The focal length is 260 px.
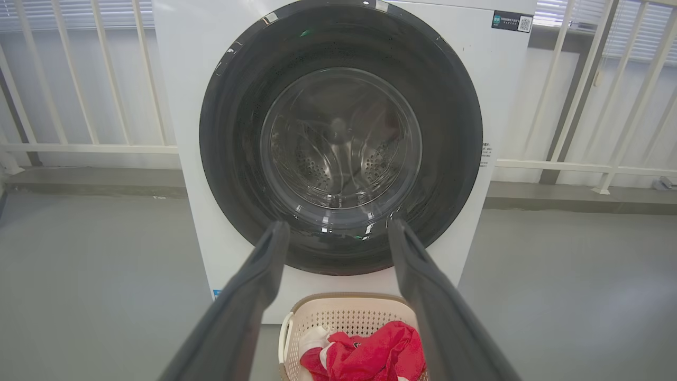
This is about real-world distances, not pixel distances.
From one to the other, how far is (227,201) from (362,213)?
270 mm

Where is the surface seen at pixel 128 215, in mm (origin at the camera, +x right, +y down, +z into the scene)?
(-985, 48, 1174)

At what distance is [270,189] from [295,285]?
0.24 m

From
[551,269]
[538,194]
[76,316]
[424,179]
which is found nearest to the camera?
[424,179]

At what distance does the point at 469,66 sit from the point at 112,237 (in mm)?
1338

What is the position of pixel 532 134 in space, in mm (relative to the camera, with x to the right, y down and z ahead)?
(1059, -389, 1392)

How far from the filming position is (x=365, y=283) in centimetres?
61.1

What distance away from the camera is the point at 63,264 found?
2.856ft

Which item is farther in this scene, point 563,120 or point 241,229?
point 563,120

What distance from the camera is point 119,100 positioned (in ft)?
3.94

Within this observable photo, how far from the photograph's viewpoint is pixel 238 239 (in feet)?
1.80

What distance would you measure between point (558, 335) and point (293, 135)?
0.88 m

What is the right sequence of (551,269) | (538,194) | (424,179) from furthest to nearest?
(538,194) > (551,269) > (424,179)

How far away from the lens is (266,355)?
2.000 ft

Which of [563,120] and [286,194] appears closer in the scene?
[286,194]

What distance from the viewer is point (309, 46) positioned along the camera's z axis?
383mm

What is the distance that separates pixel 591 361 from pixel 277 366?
786 millimetres

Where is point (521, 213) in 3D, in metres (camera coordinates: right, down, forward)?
(0.979, 0.047, 1.379)

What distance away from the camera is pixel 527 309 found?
2.559 feet

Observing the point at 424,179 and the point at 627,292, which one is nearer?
the point at 424,179

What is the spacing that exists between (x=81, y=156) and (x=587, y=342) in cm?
234.8

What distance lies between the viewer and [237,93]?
15.94 inches

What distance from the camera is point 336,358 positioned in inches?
20.17
